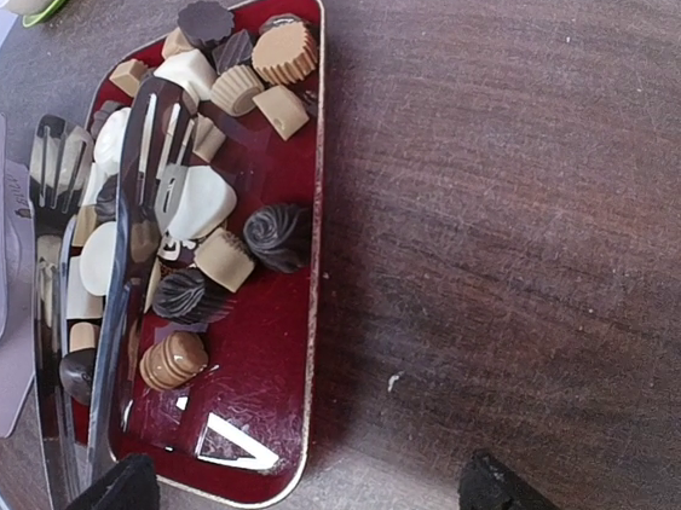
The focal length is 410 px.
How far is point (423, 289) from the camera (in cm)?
14.4
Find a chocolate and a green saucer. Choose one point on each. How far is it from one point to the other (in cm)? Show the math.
Chocolate: at (278, 231), depth: about 15.5 cm
Green saucer: at (32, 19), depth: about 37.7 cm
Difference in the image plane: about 43.9 cm
Depth difference = 37.7 - 15.5 = 22.2 cm
Straight-line distance = sqrt(difference in the image plane^2 + depth difference^2) = sqrt(43.9^2 + 22.2^2) = 49.2 cm
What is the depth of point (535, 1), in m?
0.141
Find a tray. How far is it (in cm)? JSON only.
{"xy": [225, 436], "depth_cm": 16.6}
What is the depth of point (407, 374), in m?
0.141
